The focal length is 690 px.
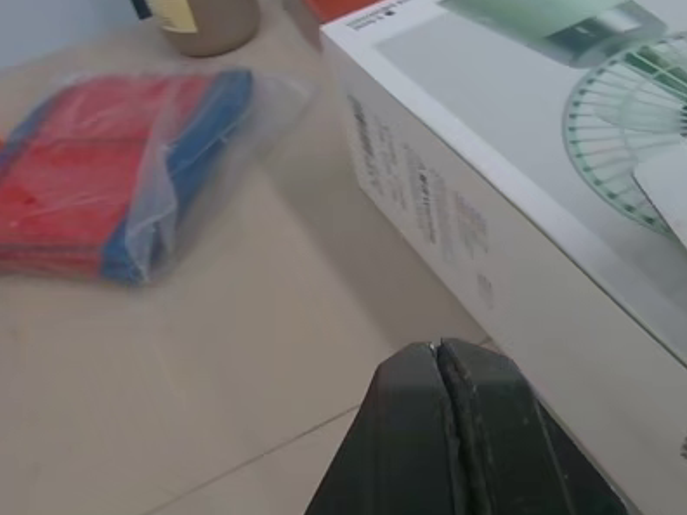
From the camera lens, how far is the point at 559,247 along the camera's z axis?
0.588ft

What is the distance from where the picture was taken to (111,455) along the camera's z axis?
10.30 inches

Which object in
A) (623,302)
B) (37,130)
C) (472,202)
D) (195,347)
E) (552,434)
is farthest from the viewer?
(37,130)

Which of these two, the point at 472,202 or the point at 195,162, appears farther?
the point at 195,162

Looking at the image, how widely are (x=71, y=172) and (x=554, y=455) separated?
327 millimetres

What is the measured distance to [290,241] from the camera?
321 millimetres

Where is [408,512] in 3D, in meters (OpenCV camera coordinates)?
(0.006, 0.023, 0.059)

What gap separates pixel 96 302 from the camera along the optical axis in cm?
31.9

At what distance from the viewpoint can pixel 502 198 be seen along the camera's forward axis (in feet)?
0.655

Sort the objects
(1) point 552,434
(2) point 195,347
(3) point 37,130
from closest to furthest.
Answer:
(1) point 552,434 → (2) point 195,347 → (3) point 37,130

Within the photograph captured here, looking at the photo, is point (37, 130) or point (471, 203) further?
point (37, 130)

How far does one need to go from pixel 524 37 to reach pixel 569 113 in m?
0.049

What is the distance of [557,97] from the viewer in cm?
22.3

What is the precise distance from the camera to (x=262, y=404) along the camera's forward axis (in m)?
0.263

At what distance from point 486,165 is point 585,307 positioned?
5.4 cm

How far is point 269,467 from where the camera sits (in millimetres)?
243

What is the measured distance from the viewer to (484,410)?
0.070 metres

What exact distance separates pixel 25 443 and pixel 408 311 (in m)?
0.160

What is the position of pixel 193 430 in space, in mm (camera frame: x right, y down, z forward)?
(-57, 66, 261)

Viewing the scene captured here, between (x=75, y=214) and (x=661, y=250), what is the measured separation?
0.256 m

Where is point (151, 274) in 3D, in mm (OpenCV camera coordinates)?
(-87, 9, 322)

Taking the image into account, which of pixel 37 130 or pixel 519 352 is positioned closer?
pixel 519 352

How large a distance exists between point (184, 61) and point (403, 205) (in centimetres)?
24.7
